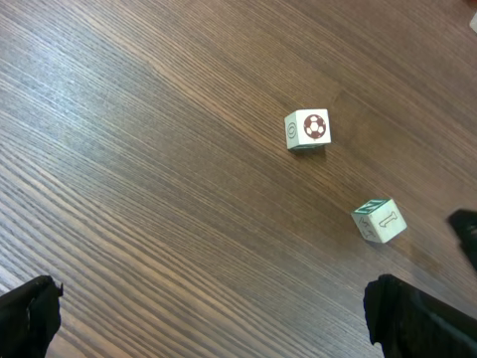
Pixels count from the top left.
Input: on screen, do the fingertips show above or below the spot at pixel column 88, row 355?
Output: Above.
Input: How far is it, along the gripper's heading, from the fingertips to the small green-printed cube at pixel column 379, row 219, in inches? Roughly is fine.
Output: 7 inches.
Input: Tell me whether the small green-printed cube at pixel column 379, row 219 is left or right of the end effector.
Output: Right.
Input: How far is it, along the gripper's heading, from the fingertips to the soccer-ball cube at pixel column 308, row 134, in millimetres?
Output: 196 millimetres.
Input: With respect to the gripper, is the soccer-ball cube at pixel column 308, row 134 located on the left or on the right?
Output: Right.
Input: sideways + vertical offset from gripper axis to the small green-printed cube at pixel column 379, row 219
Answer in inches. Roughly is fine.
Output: Right by 6 inches / down by 3 inches.
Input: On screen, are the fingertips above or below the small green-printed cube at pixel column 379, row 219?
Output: Below.
